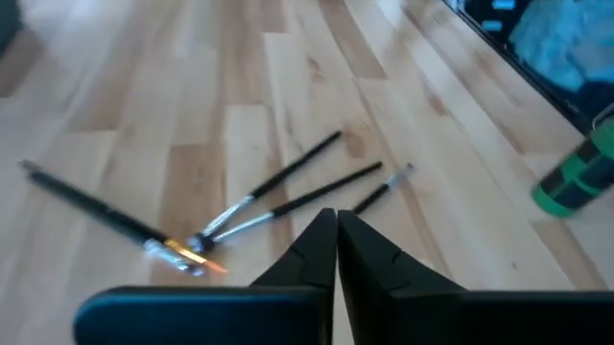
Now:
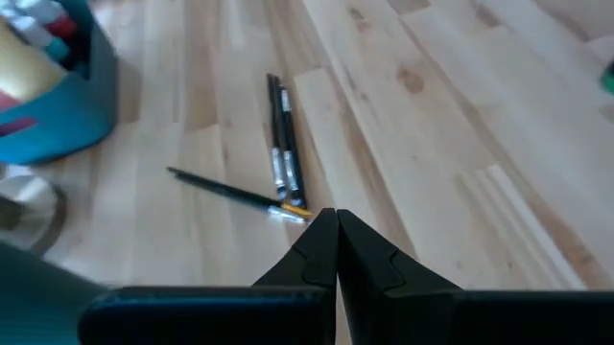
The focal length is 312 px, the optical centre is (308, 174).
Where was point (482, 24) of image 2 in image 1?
[432, 110]
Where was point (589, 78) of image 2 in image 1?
[522, 190]
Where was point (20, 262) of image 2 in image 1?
out of view
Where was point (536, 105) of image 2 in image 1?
[473, 203]
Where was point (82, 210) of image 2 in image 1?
out of view
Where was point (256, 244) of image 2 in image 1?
hidden
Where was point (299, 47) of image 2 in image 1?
[245, 77]
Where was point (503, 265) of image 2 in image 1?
out of view
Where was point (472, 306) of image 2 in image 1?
on the gripper
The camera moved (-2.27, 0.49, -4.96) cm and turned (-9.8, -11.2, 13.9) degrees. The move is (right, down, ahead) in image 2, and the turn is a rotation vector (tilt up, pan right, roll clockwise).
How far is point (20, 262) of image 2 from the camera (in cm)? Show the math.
Same point in image 1: out of view, so can't triangulate
Depth ≈ 17.8 cm
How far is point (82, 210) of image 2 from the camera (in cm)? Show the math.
Same point in image 1: out of view, so can't triangulate
Depth ≈ 29.7 cm
